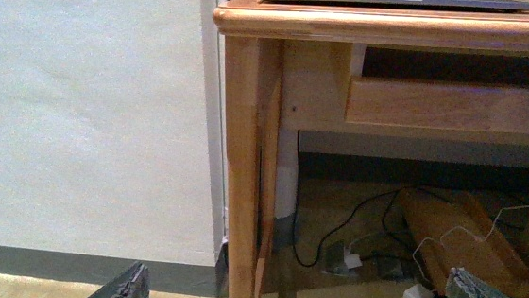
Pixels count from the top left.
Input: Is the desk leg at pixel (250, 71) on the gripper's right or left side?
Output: Left
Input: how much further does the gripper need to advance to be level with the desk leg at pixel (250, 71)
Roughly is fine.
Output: Approximately 34 cm
